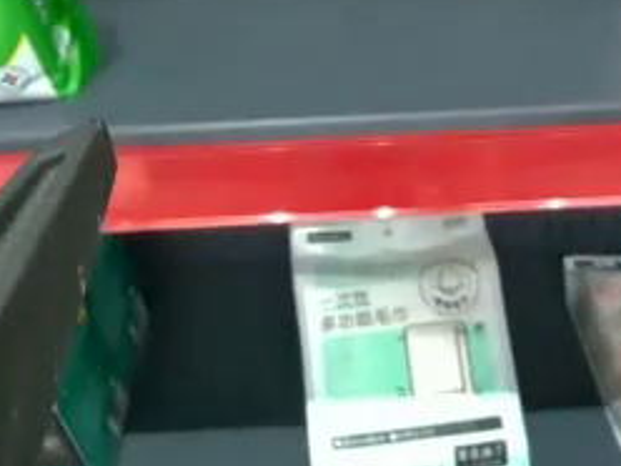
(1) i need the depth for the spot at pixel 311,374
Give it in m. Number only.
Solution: 0.680
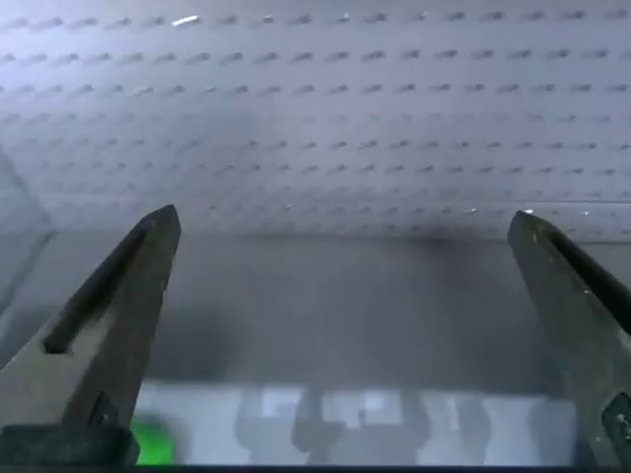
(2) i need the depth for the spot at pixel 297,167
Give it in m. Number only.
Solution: 0.409
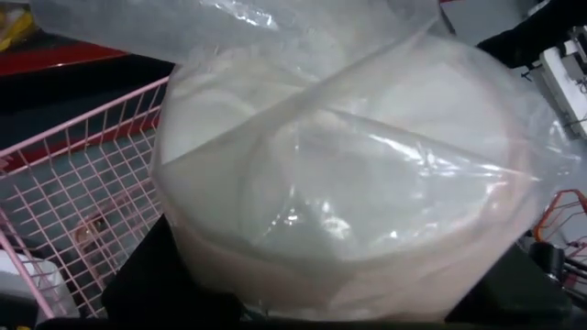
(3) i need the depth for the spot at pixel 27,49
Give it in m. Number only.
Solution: 0.590
